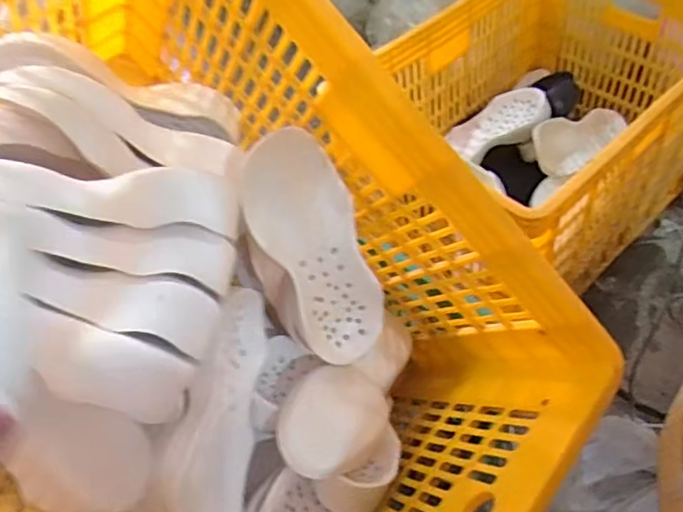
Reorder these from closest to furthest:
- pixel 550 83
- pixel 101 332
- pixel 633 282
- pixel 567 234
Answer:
pixel 101 332
pixel 567 234
pixel 633 282
pixel 550 83

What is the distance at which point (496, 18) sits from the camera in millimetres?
1232

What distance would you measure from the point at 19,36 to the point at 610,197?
889mm

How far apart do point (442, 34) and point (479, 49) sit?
0.467 ft

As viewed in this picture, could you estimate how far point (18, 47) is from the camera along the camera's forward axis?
0.61 m

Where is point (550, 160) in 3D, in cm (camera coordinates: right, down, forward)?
(42.4, -19.3, 116.5)

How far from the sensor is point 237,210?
587 millimetres

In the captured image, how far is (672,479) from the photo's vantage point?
0.45 m

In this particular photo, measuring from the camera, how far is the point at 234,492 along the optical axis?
2.207ft

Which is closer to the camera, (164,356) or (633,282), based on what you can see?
(164,356)

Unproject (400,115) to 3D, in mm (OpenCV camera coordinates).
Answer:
(52, -122, 510)

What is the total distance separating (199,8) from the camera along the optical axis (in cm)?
63.2

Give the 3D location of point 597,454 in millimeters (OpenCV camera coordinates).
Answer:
(421, 326, 936)

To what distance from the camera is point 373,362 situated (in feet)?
2.47

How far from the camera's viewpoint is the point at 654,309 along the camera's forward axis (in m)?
1.08

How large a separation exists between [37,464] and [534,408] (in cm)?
46.8

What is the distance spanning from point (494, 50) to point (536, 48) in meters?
0.15

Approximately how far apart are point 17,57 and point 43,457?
0.39 meters

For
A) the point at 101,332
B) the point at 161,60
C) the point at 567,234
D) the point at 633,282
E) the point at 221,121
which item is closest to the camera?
the point at 101,332

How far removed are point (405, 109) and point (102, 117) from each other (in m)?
0.31

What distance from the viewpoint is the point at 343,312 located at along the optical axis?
0.68 metres

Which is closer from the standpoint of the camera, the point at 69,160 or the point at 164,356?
the point at 164,356

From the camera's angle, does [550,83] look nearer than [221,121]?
No
